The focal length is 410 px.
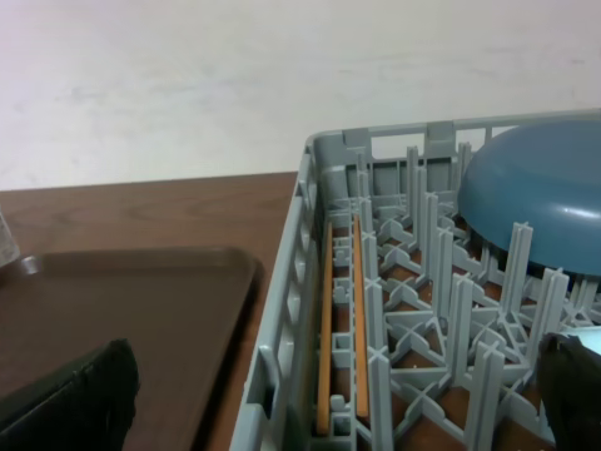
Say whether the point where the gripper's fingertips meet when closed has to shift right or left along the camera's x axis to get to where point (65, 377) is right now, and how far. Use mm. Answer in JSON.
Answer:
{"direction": "left", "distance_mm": 49}

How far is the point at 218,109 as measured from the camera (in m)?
0.588

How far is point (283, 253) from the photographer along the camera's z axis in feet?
0.864

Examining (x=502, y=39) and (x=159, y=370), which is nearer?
(x=159, y=370)

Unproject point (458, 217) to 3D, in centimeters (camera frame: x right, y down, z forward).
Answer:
(16.9, -0.9, 42.3)

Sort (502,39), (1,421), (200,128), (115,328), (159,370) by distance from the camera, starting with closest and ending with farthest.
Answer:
(1,421) < (159,370) < (115,328) < (502,39) < (200,128)

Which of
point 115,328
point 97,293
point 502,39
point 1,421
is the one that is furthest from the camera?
point 502,39

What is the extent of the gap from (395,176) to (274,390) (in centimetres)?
32.1

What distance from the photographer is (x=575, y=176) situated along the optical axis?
0.939ft

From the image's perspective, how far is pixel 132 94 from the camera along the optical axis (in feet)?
1.954

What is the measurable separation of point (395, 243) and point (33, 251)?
17.33 inches

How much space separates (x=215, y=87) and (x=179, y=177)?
0.159 metres

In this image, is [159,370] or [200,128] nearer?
[159,370]

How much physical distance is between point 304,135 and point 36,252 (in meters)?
0.373

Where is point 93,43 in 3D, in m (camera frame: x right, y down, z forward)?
(-0.281, -0.248, 0.568)

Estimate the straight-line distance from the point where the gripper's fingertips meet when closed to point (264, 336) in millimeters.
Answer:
111

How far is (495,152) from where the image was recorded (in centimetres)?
34.0

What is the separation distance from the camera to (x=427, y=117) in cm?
54.8

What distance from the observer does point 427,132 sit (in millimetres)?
436

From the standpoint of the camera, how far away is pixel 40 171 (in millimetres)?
685

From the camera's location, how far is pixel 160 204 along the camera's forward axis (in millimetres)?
587

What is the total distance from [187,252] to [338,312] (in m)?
0.194

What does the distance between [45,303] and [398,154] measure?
0.401 meters

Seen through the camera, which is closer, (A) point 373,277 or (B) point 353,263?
(A) point 373,277

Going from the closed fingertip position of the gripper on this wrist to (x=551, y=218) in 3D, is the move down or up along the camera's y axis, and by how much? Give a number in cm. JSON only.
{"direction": "up", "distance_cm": 3.9}

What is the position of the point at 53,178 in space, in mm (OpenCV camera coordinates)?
(-403, -77, 689)

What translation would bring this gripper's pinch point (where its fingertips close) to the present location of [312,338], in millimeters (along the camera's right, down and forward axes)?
(3, 46, 194)
